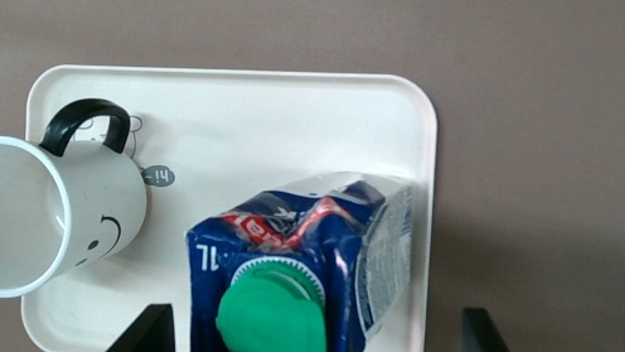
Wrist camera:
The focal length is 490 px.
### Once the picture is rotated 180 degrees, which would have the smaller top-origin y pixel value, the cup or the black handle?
the cup

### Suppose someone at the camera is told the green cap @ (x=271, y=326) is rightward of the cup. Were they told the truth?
yes

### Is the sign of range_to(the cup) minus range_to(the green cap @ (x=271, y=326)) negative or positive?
positive

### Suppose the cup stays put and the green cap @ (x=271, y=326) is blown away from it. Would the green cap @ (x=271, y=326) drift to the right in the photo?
yes

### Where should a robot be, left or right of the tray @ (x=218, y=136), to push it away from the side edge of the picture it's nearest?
left

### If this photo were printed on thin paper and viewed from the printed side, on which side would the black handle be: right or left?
left

